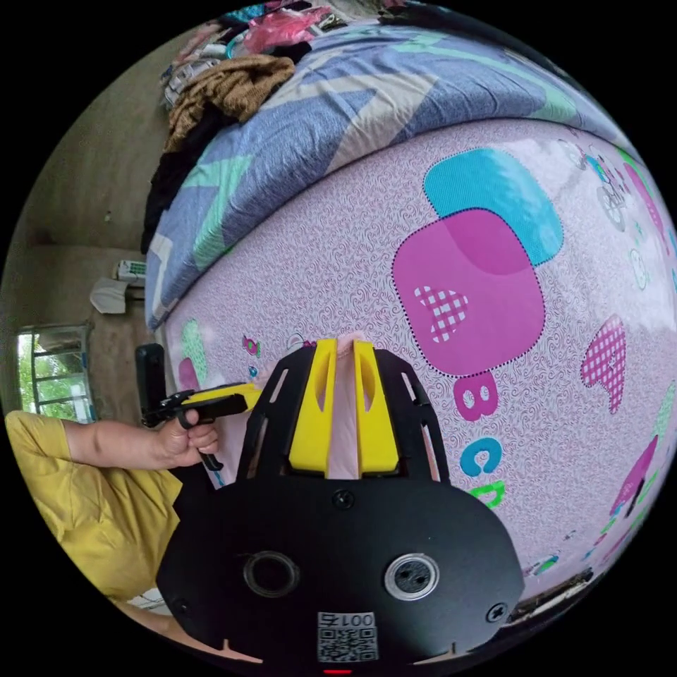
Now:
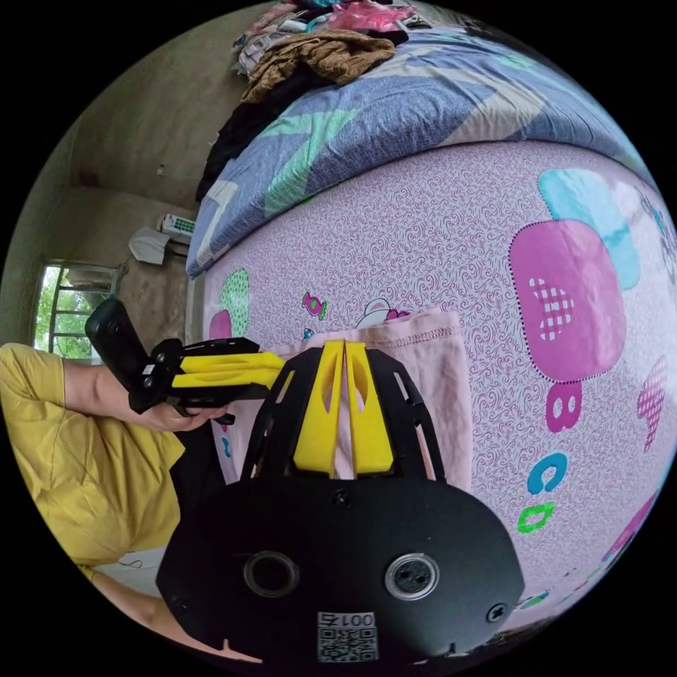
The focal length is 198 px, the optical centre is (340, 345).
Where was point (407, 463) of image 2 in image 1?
on the gripper
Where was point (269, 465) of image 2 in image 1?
on the gripper
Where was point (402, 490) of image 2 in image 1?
on the gripper
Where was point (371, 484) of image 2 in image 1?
on the gripper
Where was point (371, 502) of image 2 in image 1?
on the gripper
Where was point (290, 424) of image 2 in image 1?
on the gripper
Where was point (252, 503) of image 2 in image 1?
on the gripper
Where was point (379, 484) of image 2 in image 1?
on the gripper
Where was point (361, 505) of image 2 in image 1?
on the gripper
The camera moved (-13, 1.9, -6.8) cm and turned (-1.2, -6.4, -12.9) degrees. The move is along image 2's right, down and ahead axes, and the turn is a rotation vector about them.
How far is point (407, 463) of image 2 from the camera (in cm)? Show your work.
In image 1: it moves with the camera, so can't triangulate
Depth ~ 5.8 cm
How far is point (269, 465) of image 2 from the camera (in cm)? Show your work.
In image 1: it moves with the camera, so can't triangulate
Depth ~ 5.7 cm
